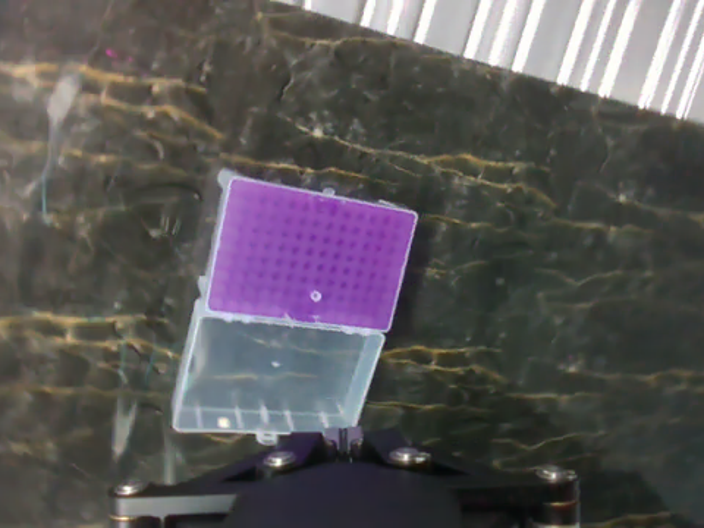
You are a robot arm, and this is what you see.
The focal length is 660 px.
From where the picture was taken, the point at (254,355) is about 45.2 cm away.
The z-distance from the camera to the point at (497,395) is 53.0 cm.
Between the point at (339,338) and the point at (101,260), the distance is 16.5 cm.
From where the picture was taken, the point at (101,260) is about 41.0 cm away.
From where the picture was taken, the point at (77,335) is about 41.7 cm away.
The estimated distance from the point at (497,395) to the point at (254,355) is 20.3 cm.
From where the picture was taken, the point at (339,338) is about 46.8 cm away.
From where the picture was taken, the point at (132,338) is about 42.8 cm away.
